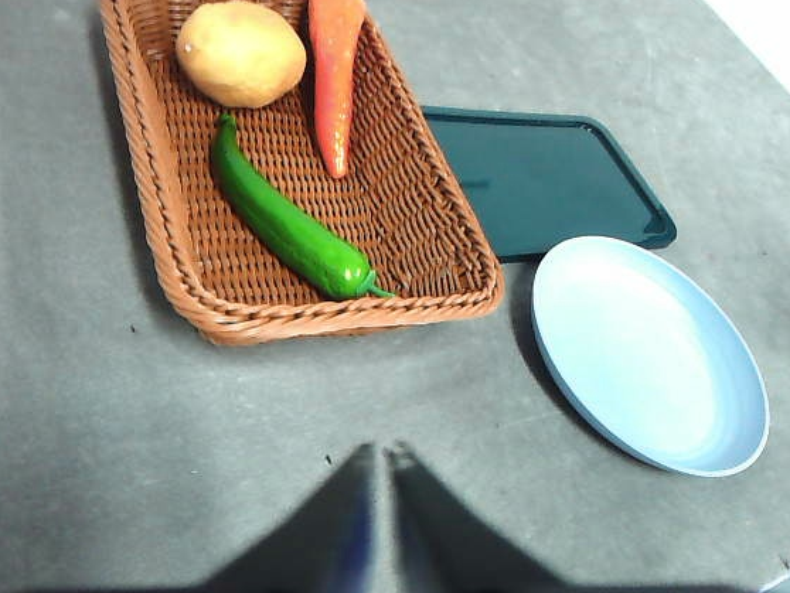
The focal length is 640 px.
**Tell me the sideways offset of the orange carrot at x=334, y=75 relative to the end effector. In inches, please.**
Left: 1.3in.

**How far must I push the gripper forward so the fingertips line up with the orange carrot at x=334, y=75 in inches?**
Approximately 14.0in.

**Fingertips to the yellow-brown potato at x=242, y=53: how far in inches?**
Approximately 13.5in.

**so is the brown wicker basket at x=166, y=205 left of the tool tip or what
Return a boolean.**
True

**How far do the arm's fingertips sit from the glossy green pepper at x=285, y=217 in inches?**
Approximately 10.4in.

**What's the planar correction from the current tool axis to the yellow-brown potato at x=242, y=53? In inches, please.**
Left: 3.4in, up: 3.7in.

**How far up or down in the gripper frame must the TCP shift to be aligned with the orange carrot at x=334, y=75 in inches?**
Up: 3.2in.

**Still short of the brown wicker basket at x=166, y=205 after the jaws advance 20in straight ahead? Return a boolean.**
False

